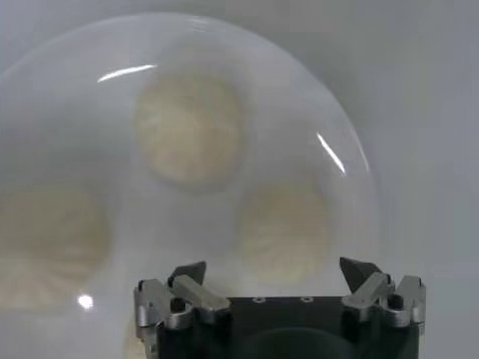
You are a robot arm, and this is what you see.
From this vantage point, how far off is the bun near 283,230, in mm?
That's 282 millimeters.
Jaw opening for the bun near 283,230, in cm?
Roughly 8 centimeters.
